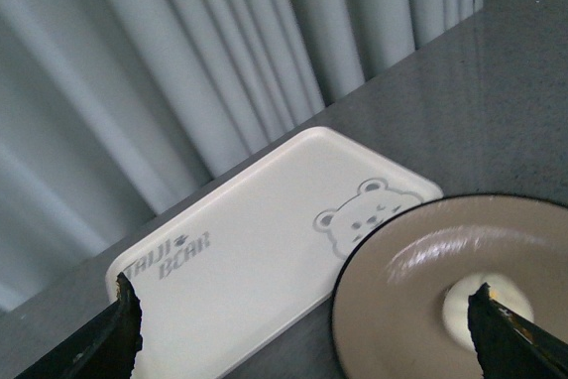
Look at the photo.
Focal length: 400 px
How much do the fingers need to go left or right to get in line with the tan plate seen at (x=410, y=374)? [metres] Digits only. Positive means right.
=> +0.098
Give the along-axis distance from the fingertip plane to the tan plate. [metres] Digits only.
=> 0.116
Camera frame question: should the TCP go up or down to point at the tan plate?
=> down
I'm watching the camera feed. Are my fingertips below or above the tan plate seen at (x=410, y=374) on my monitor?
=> above
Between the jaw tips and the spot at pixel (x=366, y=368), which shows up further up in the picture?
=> the jaw tips
